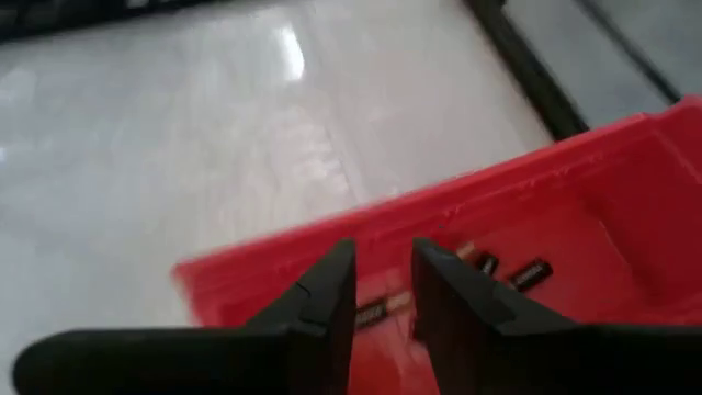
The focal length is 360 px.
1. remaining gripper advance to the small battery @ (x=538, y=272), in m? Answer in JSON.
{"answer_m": 0.111}
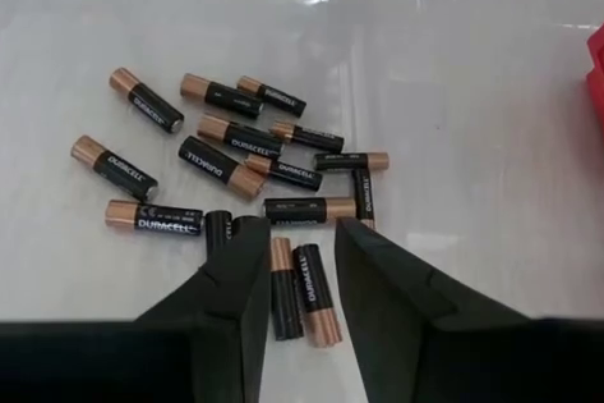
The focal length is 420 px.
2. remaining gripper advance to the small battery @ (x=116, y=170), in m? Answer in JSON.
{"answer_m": 0.104}
